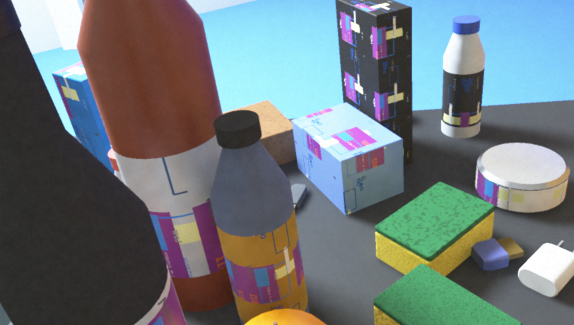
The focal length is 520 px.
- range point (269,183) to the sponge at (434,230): 6.8 inches
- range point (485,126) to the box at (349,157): 9.6 inches
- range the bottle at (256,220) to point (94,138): 11.4 inches
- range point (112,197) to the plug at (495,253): 13.2 inches
